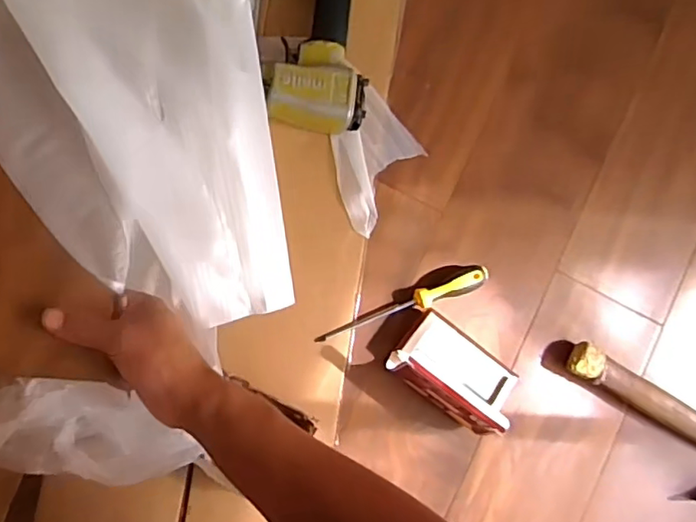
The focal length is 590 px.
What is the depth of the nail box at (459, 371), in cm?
65.8
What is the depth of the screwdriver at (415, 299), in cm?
67.5
